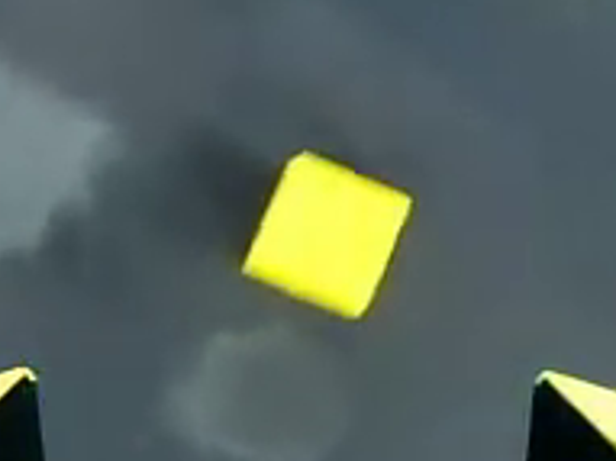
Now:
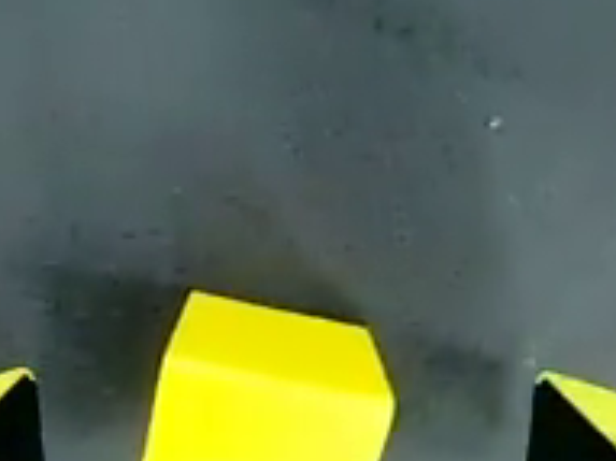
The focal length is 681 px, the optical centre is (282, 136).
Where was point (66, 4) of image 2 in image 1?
[249, 6]
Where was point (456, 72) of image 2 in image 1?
[449, 82]
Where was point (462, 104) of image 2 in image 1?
[451, 99]
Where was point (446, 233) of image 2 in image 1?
[434, 166]
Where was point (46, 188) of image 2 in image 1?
[216, 97]
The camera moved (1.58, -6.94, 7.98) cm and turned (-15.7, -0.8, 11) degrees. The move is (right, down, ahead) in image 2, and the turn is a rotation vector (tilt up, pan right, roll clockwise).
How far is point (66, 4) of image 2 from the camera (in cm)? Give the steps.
Same point in image 1: (249, 6)
Lens distortion: too large to triangulate
Estimated depth ≈ 10.7 cm
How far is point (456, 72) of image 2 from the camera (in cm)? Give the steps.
Same point in image 1: (449, 82)
Lens distortion: small
Without the rotation = (449, 82) rotated by (15.7, 0.8, -11) degrees = (438, -150)
Shift in y = -150 − 72 = -222 px
Pixels from centre = -150 − 136 = -286 px
Depth = (focal length × move down − pixels from centre × move ahead) / shift = (681 × (-6.94) − (-286) × 7.98) / (-222) = (-4726.14 − (-2282.28)) / (-222) = -2443.86 / (-222) = 11.0 cm
